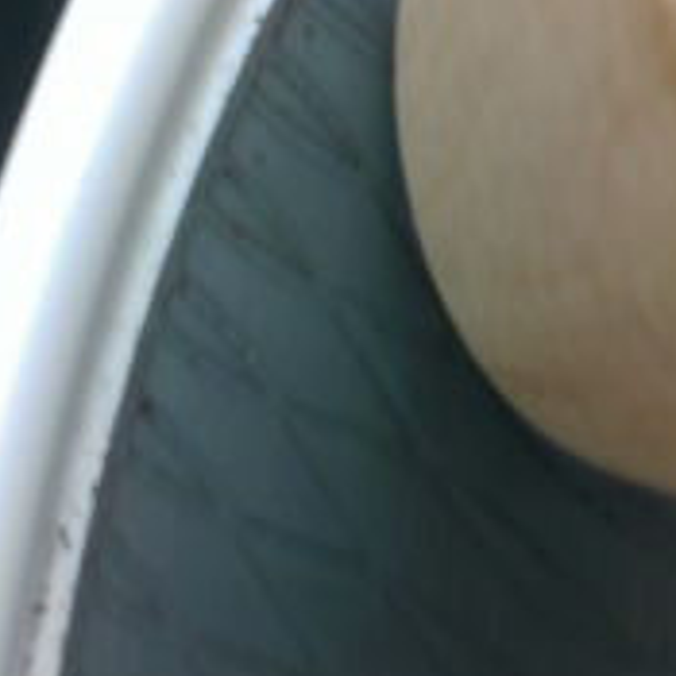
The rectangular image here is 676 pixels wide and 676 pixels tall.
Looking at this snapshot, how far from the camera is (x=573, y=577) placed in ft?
0.36

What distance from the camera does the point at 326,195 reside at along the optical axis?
10.7 cm

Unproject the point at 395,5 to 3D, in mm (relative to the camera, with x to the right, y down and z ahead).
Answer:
(7, -25, 108)

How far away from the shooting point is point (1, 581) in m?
0.10

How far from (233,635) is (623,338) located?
59 millimetres

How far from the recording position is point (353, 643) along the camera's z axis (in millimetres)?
106

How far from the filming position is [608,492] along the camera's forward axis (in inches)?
4.37

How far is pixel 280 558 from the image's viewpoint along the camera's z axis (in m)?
0.11

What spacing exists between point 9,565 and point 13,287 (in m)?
0.02

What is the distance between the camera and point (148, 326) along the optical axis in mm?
105

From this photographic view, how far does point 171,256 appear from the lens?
0.10 metres

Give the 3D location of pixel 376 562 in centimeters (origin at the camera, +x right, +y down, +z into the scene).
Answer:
(0.4, 1.7, 10.7)

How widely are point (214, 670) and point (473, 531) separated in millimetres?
31

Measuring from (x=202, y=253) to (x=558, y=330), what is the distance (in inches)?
1.92

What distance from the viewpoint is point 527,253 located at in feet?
0.22

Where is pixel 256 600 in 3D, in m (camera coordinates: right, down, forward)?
(-0.009, 0.019, 0.106)

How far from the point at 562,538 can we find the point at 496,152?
0.173 ft

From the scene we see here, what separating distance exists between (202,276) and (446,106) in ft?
0.13
